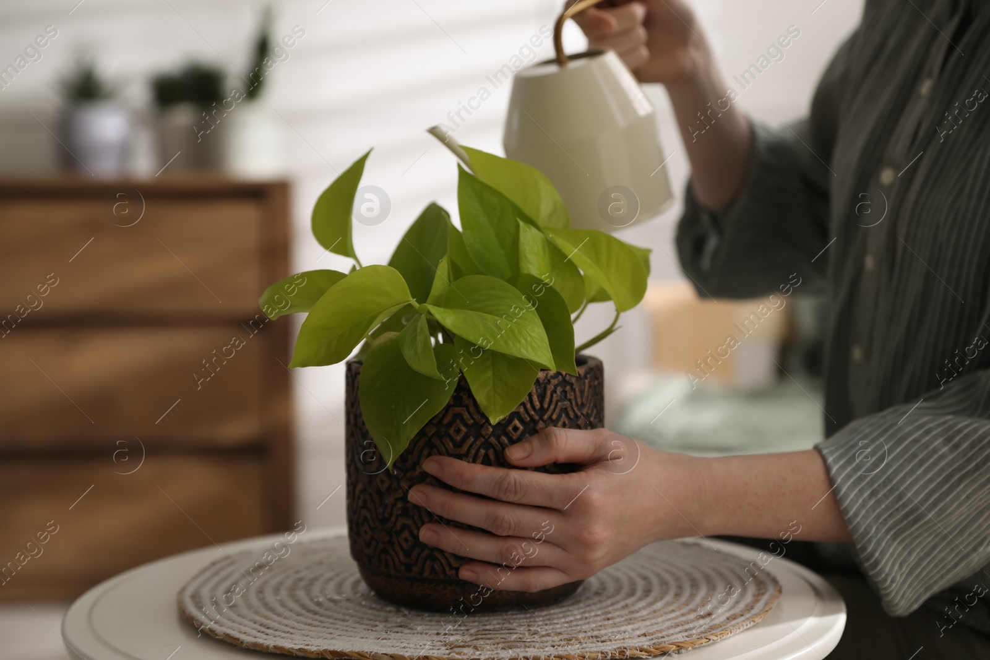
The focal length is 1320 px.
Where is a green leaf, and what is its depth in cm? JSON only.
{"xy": [494, 318], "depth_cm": 72.7}
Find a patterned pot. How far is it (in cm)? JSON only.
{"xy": [463, 440], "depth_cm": 77.5}
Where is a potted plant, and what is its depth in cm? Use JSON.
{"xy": [453, 352], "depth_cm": 75.3}
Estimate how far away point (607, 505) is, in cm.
77.8
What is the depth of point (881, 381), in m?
1.10
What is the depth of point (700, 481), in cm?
83.5
